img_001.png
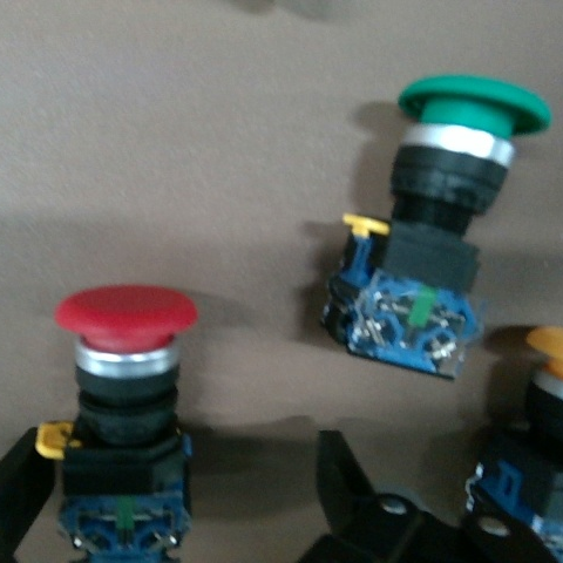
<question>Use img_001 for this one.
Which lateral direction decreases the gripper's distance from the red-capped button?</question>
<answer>left</answer>
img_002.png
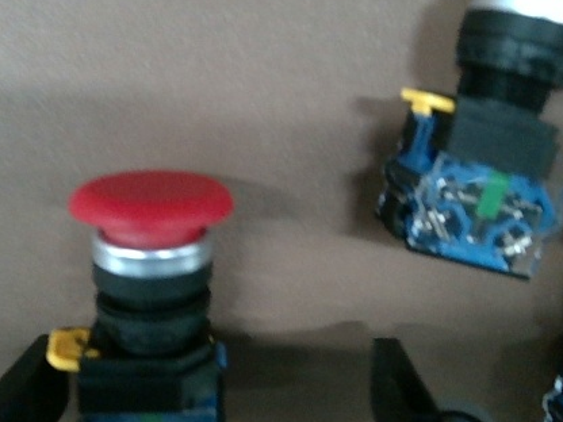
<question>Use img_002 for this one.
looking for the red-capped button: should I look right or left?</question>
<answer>left</answer>
